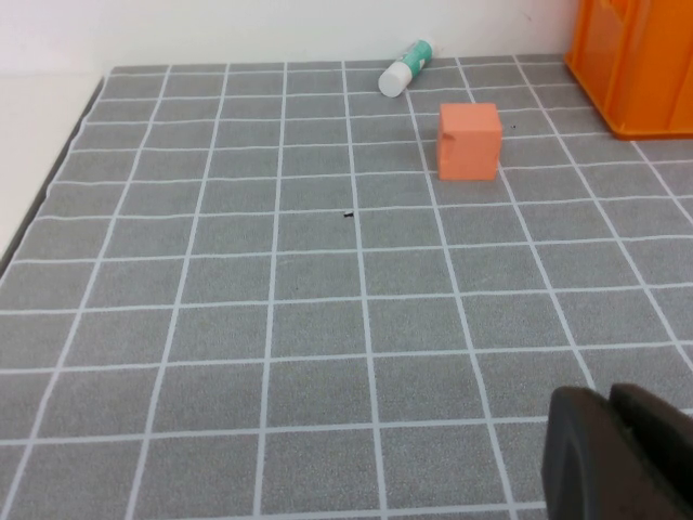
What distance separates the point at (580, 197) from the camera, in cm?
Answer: ~37.4 cm.
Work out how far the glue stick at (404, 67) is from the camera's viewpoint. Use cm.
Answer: ~47.8 cm.
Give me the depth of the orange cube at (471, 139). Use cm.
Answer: ~37.2 cm.
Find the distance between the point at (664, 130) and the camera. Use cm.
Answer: ~42.2 cm.
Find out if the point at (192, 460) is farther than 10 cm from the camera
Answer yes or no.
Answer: Yes.
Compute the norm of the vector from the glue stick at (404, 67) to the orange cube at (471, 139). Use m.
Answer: ~0.131 m.
